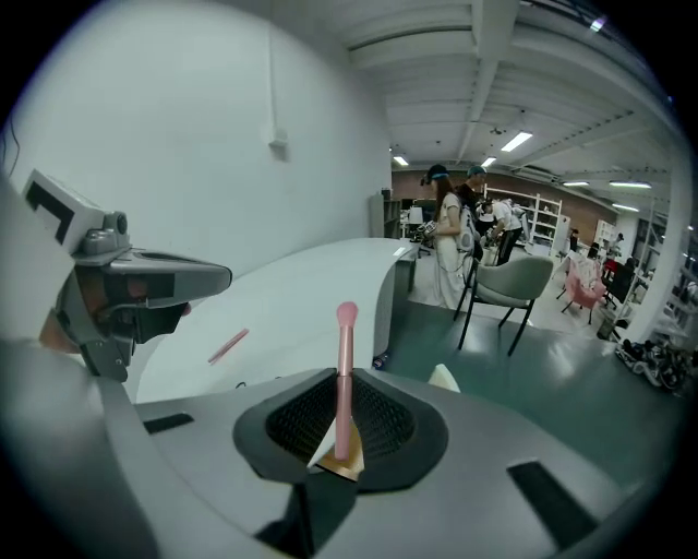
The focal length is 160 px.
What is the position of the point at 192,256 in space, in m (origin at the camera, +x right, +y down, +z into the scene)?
(-0.523, -0.109, 0.443)

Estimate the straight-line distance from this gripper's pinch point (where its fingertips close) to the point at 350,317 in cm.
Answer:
4.3

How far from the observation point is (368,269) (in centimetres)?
57.3

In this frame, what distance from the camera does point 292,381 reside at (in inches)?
3.40

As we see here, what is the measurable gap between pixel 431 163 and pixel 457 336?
16.130ft

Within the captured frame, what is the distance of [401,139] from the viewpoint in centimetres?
302.2

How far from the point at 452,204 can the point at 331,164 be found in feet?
3.462

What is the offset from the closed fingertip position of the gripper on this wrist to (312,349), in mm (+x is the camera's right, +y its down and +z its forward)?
(-51, 57, 174)

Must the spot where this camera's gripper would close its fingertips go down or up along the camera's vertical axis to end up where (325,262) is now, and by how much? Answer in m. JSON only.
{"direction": "up", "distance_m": 0.156}

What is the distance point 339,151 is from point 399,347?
149.9 cm

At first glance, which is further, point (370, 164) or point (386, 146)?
point (386, 146)

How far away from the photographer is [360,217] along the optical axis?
1.433 m

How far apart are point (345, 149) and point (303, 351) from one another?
137.7 cm

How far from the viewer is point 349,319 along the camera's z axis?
135 mm

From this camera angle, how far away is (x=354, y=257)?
697 mm

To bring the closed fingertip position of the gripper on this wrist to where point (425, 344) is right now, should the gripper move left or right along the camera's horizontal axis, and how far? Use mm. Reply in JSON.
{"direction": "right", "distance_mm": 620}

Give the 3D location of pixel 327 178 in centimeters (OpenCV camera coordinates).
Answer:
(-11.3, -70.8, 95.6)

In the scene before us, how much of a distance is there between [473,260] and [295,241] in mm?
1122

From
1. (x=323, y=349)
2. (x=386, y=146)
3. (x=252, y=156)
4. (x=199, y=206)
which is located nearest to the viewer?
(x=323, y=349)

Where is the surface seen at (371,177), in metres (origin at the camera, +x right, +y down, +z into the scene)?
(0.264, -1.114, 1.480)

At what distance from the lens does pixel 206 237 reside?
47.4 centimetres

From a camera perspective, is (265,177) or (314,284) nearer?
(314,284)

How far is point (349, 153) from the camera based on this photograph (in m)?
1.090

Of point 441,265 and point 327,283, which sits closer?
point 327,283

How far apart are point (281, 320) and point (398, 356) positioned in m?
0.986

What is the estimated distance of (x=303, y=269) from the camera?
61.9 centimetres

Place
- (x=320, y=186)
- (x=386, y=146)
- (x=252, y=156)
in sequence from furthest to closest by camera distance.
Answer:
(x=386, y=146), (x=320, y=186), (x=252, y=156)
